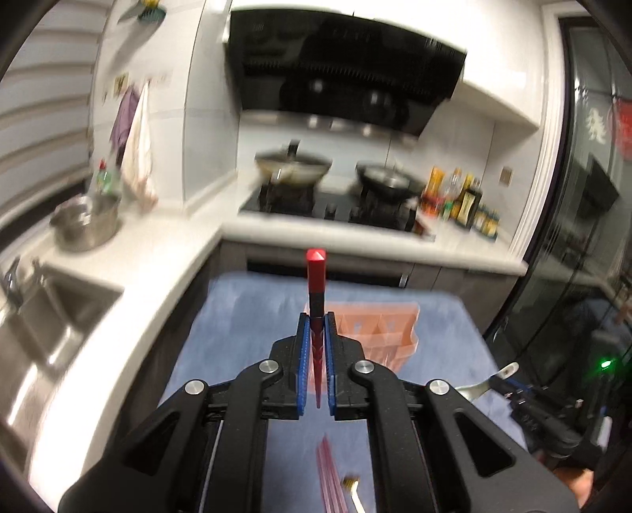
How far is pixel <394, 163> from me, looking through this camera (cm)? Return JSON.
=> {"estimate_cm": 119.3}
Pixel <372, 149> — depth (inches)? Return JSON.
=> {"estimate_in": 45.6}
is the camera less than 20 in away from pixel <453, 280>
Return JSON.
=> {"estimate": false}
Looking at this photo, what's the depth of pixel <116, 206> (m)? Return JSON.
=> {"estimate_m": 0.543}
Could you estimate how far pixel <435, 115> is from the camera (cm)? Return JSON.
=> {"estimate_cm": 104.4}
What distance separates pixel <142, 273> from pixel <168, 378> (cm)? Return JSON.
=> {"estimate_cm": 25.3}
